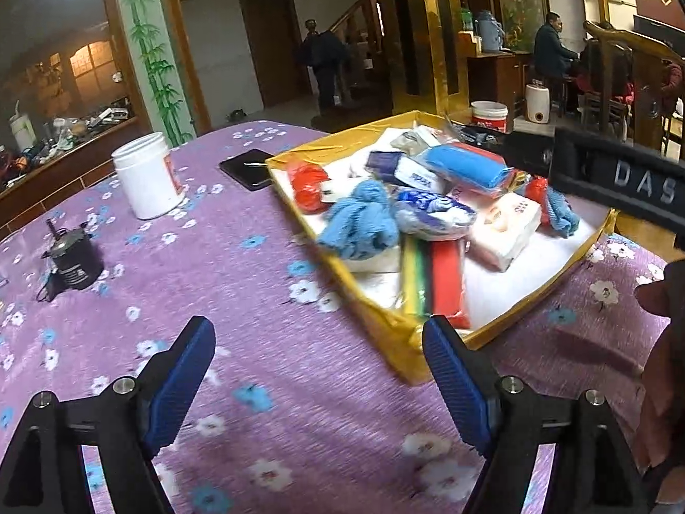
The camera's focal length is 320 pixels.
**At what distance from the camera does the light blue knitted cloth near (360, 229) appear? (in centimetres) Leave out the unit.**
20.0

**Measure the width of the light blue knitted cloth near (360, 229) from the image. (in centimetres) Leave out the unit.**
5.2

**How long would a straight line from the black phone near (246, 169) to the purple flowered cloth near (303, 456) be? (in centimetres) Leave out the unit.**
42.1

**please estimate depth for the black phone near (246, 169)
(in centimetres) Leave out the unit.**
48.2

